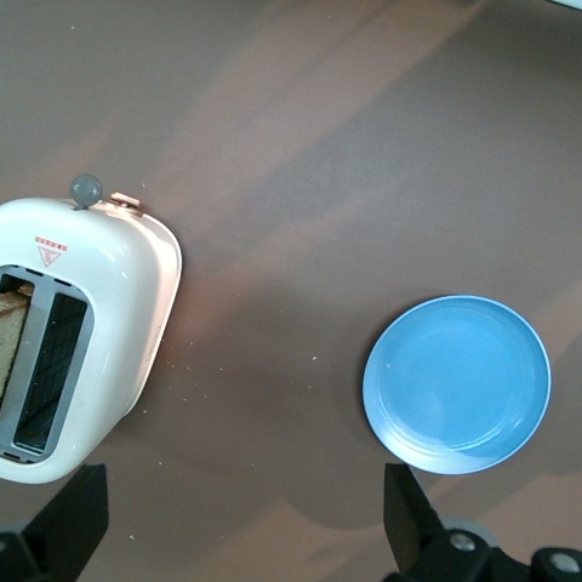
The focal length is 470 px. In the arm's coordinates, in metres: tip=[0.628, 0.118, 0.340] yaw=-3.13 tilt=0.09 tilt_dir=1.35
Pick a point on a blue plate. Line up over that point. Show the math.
Blue plate: pixel (455, 381)
Where the gripper would land: (274, 297)
Error right in the picture ≈ 0.199 m
Error up in the picture ≈ -0.096 m
Picture right, in the arm's axes = (cos(yaw), sin(yaw)) = (cos(-3.13), sin(-3.13)) = (-1.000, -0.012)
Picture up, in the arm's axes = (-sin(yaw), cos(yaw)) = (0.012, -1.000)
Move = error right * picture right + error up * picture up = 0.199 * (-1.000, -0.012) + (-0.096) * (0.012, -1.000) = (-0.200, 0.094) m
New position = tip + move = (0.628, 0.118) + (-0.200, 0.094) = (0.428, 0.212) m
Distance to move = sqrt((-0.200)^2 + 0.094^2) = 0.221 m
Lined up before the move (within 0.02 m)? 0.221 >= 0.02, so no
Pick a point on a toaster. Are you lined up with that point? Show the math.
Toaster: pixel (117, 291)
Where the gripper would land: (274, 297)
Error right in the picture ≈ -0.111 m
Error up in the picture ≈ 0.035 m
Picture right, in the arm's axes = (cos(yaw), sin(yaw)) = (cos(-3.13), sin(-3.13)) = (-1.000, -0.012)
Picture up, in the arm's axes = (-sin(yaw), cos(yaw)) = (0.012, -1.000)
Move = error right * picture right + error up * picture up = -0.111 * (-1.000, -0.012) + 0.035 * (0.012, -1.000) = (0.111, -0.034) m
New position = tip + move = (0.628, 0.118) + (0.111, -0.034) = (0.739, 0.084) m
Distance to move = sqrt(0.111^2 + (-0.034)^2) = 0.116 m
Lined up (within 0.02 m)? 0.116 >= 0.02, so no
